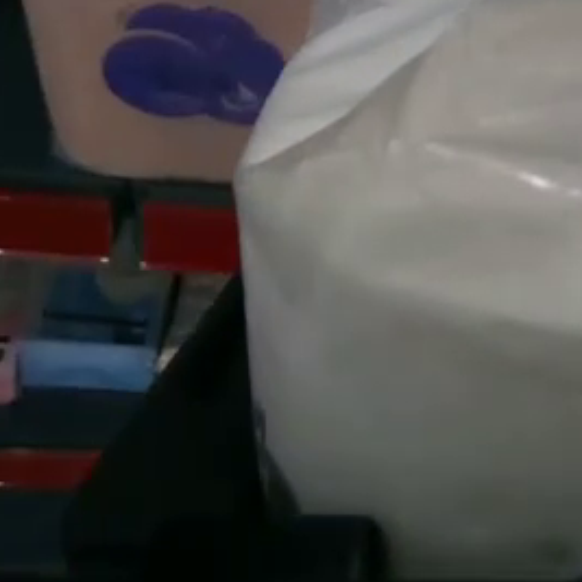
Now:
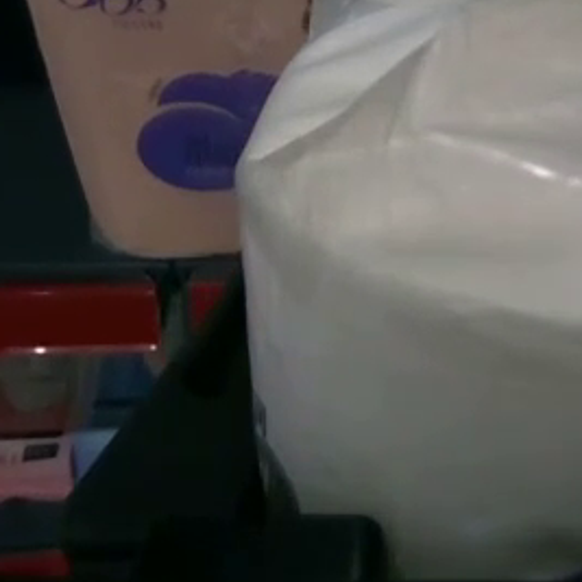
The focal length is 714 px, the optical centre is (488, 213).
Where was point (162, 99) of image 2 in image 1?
[129, 24]
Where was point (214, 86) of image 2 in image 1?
[181, 17]
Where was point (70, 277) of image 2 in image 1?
[28, 186]
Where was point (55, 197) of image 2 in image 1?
[19, 107]
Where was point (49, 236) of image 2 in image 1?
[9, 144]
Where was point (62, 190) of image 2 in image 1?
[26, 101]
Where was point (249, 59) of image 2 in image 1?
out of view
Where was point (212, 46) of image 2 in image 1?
out of view
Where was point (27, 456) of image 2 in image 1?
out of view
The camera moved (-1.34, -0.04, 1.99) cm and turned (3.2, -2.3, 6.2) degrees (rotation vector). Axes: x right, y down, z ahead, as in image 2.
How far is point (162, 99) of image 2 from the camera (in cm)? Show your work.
In image 1: (129, 24)
Lens distortion: small
Corrected for the turn = (129, 24) rotated by (-3.2, 2.3, -6.2) degrees = (153, 106)
Shift in x = 153 - 162 = -9 px, too small to triangulate
Depth ≈ 27.4 cm
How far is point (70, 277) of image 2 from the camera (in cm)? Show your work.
In image 1: (28, 186)
Lens distortion: small
Corrected for the turn = (28, 186) rotated by (-3.2, 2.3, -6.2) degrees = (69, 273)
Shift in y = 273 - 277 = -4 px, too small to triangulate
Depth ≈ 34.4 cm
